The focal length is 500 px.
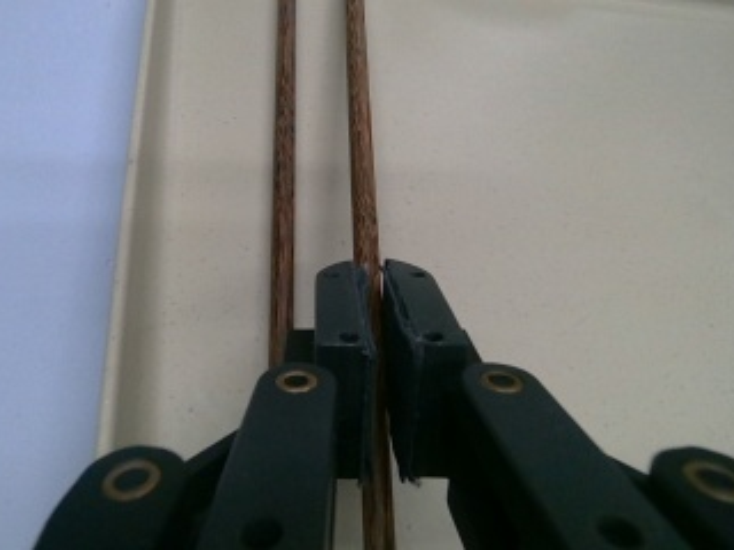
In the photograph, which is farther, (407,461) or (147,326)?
(147,326)

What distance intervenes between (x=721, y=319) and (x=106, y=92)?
20.1cm

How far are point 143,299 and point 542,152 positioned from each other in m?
0.140

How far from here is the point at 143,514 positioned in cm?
4.7

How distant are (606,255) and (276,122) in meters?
0.111

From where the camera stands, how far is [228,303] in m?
0.121

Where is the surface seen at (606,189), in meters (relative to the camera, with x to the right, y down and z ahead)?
(0.081, -0.029, 0.178)

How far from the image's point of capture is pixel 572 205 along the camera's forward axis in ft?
0.557

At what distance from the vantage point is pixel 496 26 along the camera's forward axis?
21.6 centimetres

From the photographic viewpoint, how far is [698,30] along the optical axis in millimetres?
256

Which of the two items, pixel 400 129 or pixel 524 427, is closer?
pixel 524 427

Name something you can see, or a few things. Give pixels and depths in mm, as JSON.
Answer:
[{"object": "tray", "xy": [576, 173], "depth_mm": 178}]

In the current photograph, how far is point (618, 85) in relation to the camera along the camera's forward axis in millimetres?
214

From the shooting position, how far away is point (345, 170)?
0.153 metres

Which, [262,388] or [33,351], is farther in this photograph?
[33,351]

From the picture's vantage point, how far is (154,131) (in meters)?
0.139

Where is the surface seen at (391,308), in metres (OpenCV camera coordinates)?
(0.004, 0.006, 0.090)

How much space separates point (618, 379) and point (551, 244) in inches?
1.71
